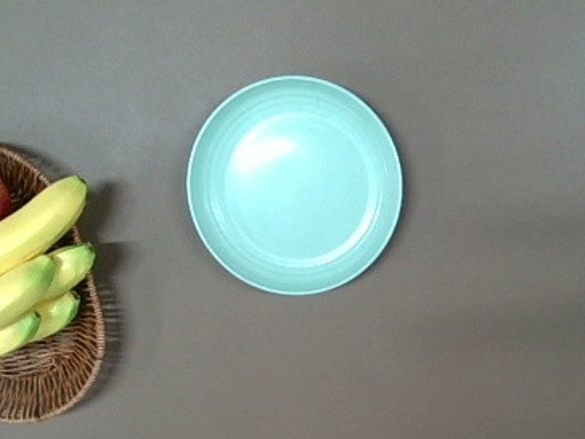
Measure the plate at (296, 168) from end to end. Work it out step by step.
Actual span ~ 19.8 cm
Endpoints: (294, 76), (294, 293)
Apparent span = 293 - 76 = 217 px
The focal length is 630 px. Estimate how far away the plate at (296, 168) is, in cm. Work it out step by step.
Depth = focal length * actual span / apparent span = 630 * 19.8 / 217 = 57.5 cm
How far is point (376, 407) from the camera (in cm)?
64.9
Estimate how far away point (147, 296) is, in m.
0.626
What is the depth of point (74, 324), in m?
0.623
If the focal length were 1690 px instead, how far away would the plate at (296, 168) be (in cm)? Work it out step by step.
Depth = focal length * actual span / apparent span = 1690 * 19.8 / 217 = 154.2 cm
